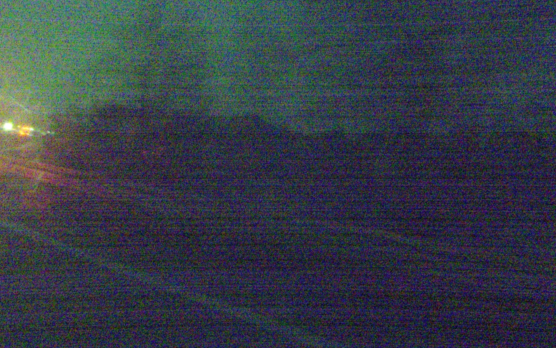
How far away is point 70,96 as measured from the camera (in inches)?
931

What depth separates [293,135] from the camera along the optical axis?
13803 millimetres

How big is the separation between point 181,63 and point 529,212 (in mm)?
12680

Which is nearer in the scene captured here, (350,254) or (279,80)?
(350,254)

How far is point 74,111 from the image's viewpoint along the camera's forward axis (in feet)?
76.3

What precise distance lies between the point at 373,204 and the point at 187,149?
30.3ft

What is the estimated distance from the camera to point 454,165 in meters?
10.9

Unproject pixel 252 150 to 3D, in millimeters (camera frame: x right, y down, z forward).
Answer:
(-954, -827, 15384)

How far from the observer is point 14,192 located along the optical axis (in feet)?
43.3

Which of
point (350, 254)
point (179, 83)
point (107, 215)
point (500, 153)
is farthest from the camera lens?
point (179, 83)

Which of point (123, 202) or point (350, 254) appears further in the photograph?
point (123, 202)

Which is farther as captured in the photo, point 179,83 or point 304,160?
point 179,83

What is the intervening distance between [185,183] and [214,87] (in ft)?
13.7

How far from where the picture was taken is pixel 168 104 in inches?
644

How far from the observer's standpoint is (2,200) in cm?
1122

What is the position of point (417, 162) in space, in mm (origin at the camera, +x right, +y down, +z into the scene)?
(3664, -289, 10950)

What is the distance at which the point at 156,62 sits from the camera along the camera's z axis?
1561cm

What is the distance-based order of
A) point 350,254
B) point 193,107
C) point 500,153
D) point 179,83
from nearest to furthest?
1. point 350,254
2. point 500,153
3. point 193,107
4. point 179,83

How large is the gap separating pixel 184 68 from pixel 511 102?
455 inches

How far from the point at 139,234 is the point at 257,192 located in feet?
22.1

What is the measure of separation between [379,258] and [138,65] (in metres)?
12.8

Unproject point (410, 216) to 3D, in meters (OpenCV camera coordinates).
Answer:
(3.37, 1.04, 10.56)

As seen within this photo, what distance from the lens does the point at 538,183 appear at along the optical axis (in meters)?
11.4
